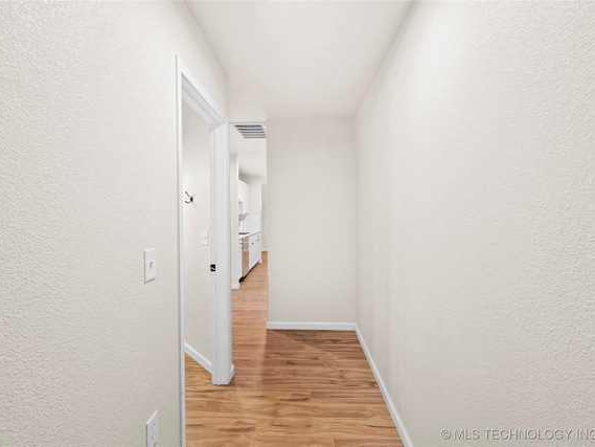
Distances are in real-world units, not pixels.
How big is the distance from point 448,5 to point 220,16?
114cm

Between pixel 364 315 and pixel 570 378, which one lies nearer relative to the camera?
pixel 570 378

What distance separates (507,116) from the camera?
0.87 m

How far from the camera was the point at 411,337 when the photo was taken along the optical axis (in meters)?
1.73

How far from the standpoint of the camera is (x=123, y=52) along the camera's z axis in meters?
1.07

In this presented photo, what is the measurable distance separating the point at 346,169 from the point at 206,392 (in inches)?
103

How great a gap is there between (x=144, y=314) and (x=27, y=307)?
0.54 meters

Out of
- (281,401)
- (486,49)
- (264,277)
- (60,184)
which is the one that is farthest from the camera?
(264,277)

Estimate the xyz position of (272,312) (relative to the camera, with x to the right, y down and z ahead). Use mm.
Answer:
(-305, 1081, 3738)

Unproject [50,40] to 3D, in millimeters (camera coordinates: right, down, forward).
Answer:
(-608, -451, 756)

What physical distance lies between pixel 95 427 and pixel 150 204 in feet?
2.52

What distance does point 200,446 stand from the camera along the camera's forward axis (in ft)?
5.98

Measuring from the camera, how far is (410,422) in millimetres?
1746

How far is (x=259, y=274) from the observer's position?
23.5ft

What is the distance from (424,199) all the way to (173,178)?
1.23m

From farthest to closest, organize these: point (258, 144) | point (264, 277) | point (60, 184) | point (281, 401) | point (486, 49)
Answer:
point (264, 277), point (258, 144), point (281, 401), point (486, 49), point (60, 184)

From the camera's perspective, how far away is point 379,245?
243cm

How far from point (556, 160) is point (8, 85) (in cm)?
122

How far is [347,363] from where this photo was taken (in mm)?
2815

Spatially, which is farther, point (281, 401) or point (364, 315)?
point (364, 315)

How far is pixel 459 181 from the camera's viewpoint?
1.17m

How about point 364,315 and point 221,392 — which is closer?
point 221,392

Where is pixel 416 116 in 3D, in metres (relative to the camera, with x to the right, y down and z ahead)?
(0.61, -0.55, 1.58)
